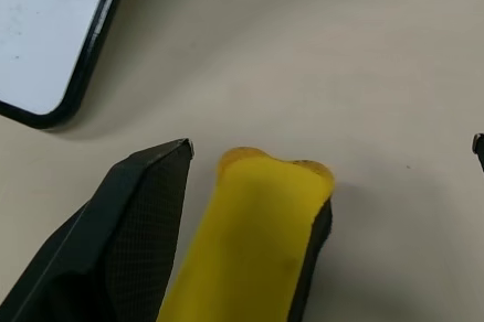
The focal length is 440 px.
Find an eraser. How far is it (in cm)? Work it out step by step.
Pixel: (237, 259)
Edge pixels: (184, 260), (308, 292)
Size in pixels = √((308 - 184)² + (292 - 260)²) = 128 px
Actual size ≈ 3.6 cm
Distance from the camera = focal length · actual size / size in pixels = 440 · 3.6 / 128 = 12.4 cm
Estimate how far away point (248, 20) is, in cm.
19.7
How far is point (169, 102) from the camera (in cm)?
17.0
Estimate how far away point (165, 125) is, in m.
0.164
